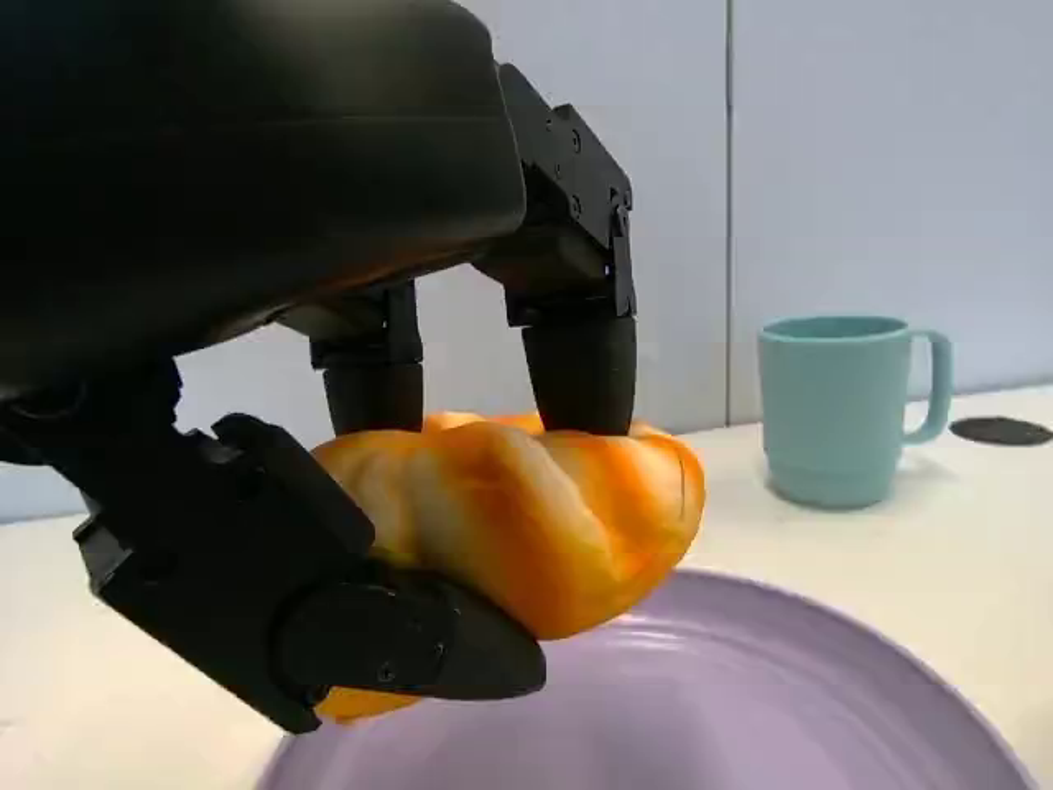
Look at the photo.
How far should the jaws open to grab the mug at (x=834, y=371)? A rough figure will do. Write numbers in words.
Ninety-six millimetres
